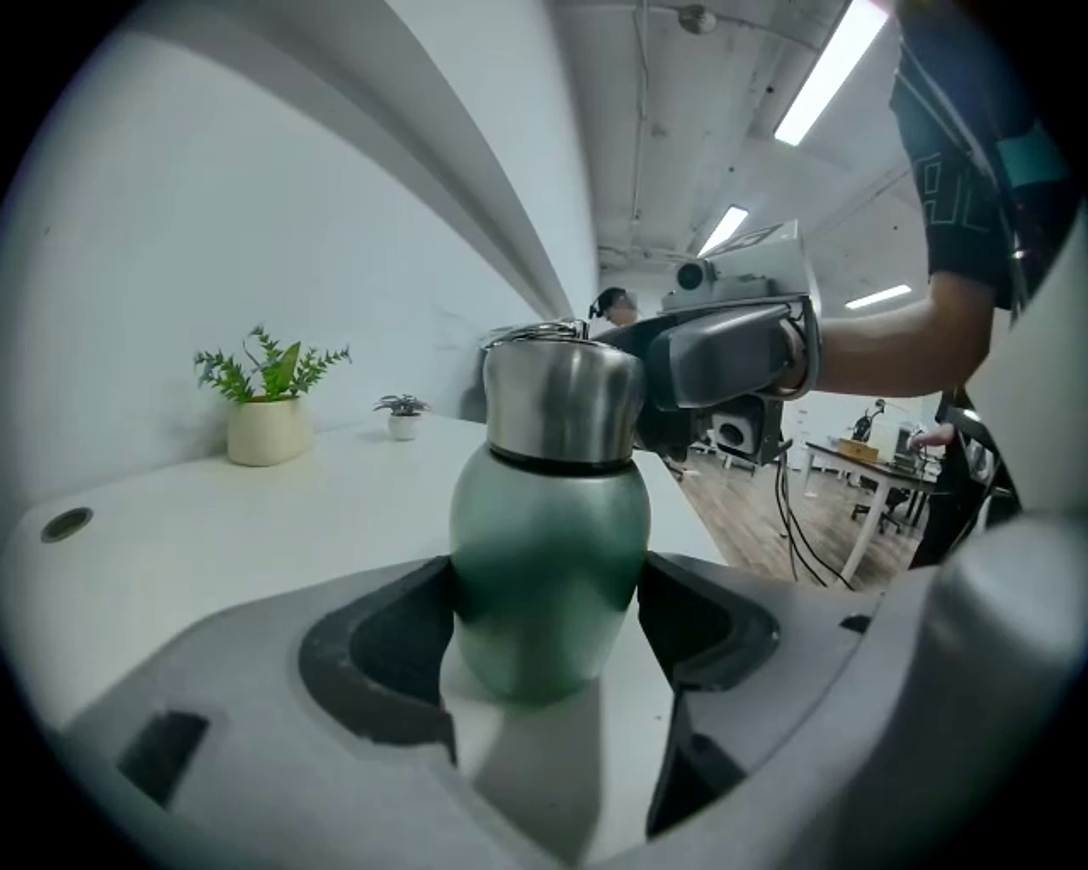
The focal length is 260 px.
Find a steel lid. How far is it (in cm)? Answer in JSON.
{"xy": [561, 406], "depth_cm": 6.0}
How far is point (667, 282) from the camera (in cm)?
374.3
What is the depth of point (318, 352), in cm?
37.0
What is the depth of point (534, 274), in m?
1.316
